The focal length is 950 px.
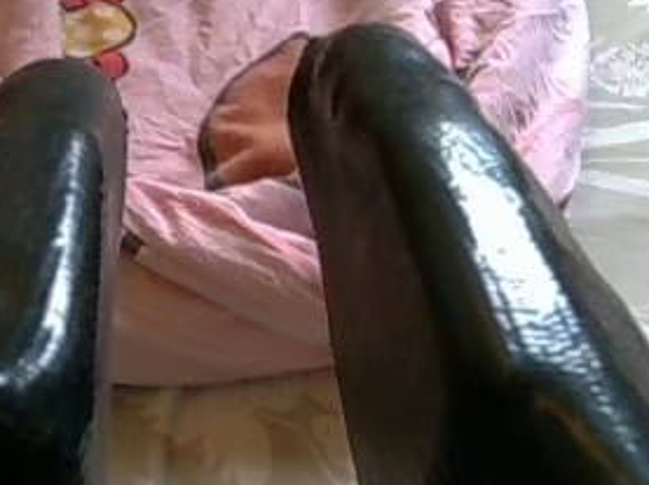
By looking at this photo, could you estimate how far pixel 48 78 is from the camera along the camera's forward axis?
89 mm

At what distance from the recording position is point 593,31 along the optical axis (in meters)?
0.715

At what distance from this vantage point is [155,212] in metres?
0.448

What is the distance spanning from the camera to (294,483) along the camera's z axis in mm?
445

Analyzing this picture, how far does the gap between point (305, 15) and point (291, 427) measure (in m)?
0.331

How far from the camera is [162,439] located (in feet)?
1.486

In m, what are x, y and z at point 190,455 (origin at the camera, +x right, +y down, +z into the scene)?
(-0.066, 0.102, 0.450)

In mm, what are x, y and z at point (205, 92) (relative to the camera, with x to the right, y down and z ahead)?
(-81, -99, 615)

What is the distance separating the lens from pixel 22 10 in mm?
641

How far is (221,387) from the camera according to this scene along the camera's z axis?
47.6cm

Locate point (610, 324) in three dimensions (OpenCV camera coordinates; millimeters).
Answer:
(22, 6, 79)

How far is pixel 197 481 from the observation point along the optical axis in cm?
44.1

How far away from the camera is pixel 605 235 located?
0.572 metres
